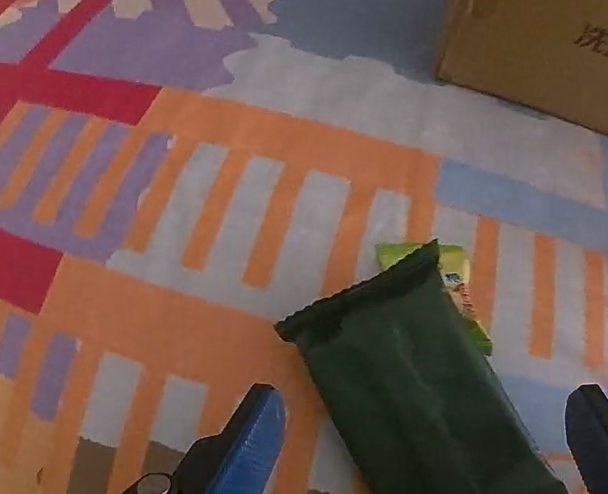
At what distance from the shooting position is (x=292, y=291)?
0.521 ft

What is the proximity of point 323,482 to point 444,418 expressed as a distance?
0.134 ft

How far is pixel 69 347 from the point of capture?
0.480 ft

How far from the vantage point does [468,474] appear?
0.381 ft

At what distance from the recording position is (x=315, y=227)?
0.560ft

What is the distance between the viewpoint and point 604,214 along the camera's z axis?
0.592 feet

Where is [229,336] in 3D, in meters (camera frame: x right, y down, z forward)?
(-0.024, 0.028, 0.150)

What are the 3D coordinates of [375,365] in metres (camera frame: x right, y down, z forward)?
(0.019, 0.032, 0.127)

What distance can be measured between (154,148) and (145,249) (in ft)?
0.15

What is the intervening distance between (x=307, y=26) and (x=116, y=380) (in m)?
0.19

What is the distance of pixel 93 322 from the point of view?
0.15 m

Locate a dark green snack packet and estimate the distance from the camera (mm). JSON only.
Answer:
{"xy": [424, 416], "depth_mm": 122}

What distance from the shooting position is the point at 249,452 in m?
0.09

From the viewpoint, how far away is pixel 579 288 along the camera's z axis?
0.16 m

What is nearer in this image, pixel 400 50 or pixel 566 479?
pixel 566 479

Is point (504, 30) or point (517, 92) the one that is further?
point (517, 92)

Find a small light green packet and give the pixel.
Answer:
[459,284]

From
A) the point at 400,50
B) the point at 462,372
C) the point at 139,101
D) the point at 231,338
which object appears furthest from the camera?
the point at 400,50

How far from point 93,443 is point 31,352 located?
3.9cm
